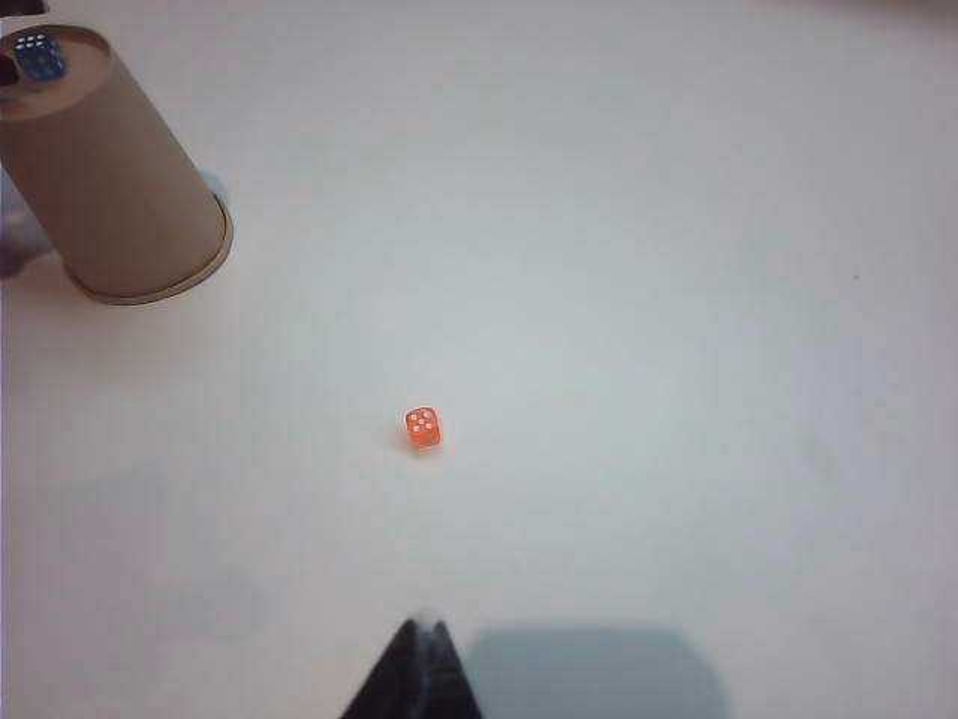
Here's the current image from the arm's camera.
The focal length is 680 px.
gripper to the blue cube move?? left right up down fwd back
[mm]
To get to the blue cube: 152 mm left, 47 mm up and 193 mm forward.

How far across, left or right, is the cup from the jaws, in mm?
Best guess: 135 mm left.

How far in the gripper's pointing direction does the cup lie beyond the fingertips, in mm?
It's 193 mm.

